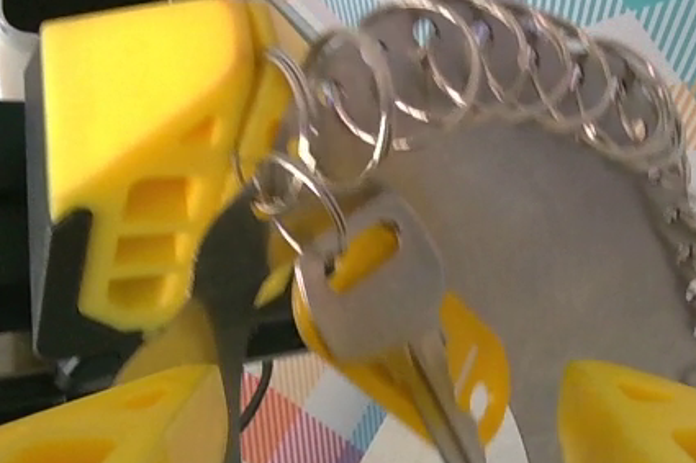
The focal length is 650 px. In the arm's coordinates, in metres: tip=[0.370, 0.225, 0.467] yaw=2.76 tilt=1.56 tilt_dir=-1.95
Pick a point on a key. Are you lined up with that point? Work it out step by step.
Key: pixel (377, 318)
Spot straight below the gripper: (389, 395)
Error right in the picture: about 0.005 m
Error up in the picture: about 0.005 m
Picture right, in the arm's axes = (cos(yaw), sin(yaw)) = (cos(2.76), sin(2.76)) = (-0.928, 0.372)
Picture up, in the arm's axes = (-sin(yaw), cos(yaw)) = (-0.372, -0.928)
Move = error right * picture right + error up * picture up = 0.005 * (-0.928, 0.372) + 0.005 * (-0.372, -0.928) = (-0.007, -0.003) m
Target = tip + move = (0.370, 0.225) + (-0.007, -0.003) = (0.363, 0.222) m
Length of the move = sqrt((-0.007)^2 + (-0.003)^2) = 0.008 m
Lined up (within 0.02 m)? 0.008 < 0.02, so yes
